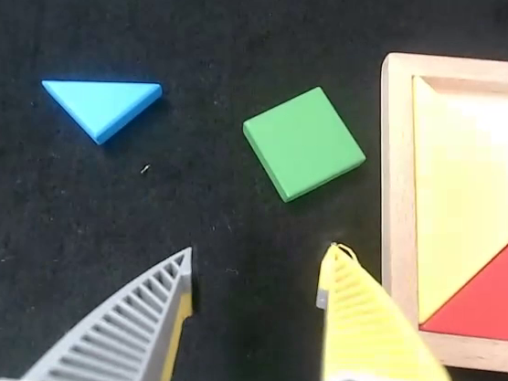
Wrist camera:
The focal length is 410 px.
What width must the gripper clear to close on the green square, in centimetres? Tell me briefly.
Close to 3.6 centimetres.
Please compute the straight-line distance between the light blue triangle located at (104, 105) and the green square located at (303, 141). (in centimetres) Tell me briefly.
Roughly 7.9 centimetres.
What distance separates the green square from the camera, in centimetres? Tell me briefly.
Somewhere near 15.9 centimetres.
